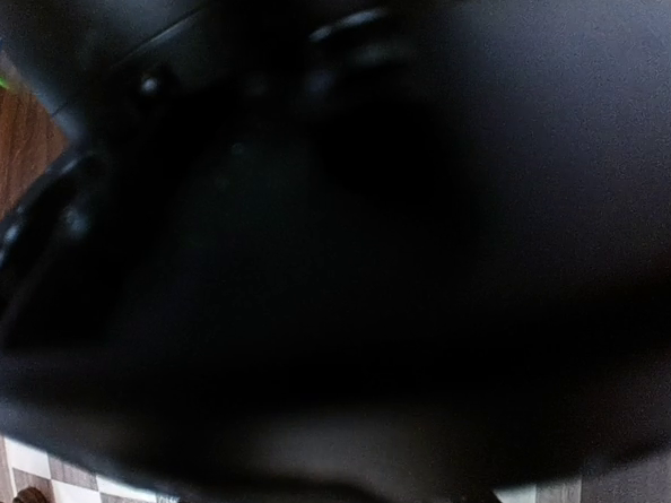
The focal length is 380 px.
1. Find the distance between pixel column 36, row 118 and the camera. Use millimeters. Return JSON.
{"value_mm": 188}
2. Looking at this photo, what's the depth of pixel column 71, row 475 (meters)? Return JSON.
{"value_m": 0.121}
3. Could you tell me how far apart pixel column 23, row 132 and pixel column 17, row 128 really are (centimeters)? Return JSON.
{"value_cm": 1.0}
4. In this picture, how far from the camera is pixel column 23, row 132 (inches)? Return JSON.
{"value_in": 7.3}
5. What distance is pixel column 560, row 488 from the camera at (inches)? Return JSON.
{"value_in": 4.5}
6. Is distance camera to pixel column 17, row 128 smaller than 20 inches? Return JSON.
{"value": true}
